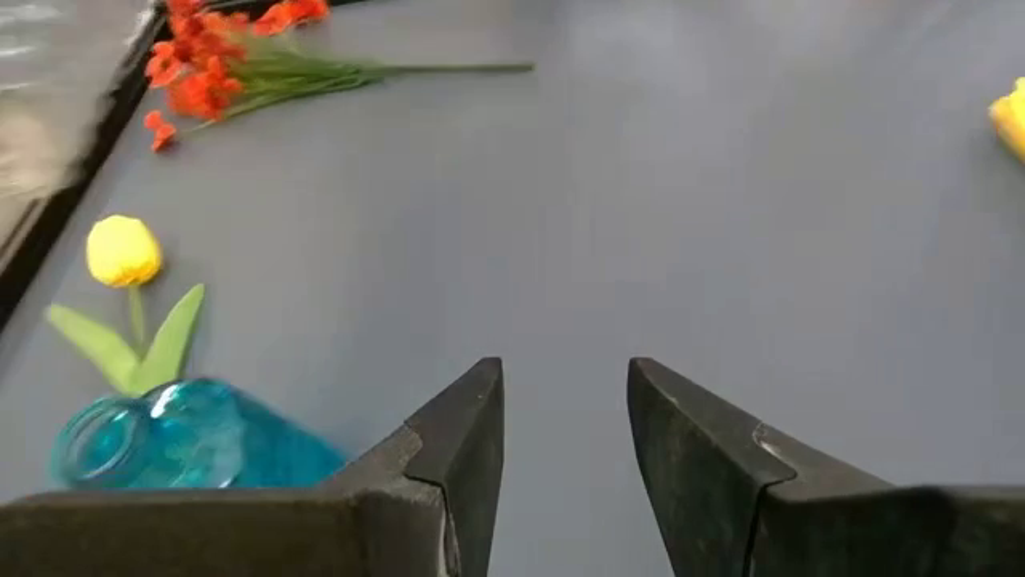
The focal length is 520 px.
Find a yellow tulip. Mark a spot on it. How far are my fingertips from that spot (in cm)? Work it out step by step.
Where the fingertips would meet: pixel (565, 384), depth ≈ 11.0 cm
Yellow tulip: pixel (122, 252), depth ≈ 31.8 cm
Ahead = object depth - fingertip depth = 31.8 - 11.0 = 20.8 cm
Right of the fingertips ≈ -25.5 cm
Down from the fingertips ≈ -4.4 cm
Total distance = √(ahead² + right² + down²) = √(20.8² + (-25.5)² + (-4.4)²) = 33.2 cm
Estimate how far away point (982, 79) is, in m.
0.310
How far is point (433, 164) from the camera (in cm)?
35.0
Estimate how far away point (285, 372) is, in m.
0.282
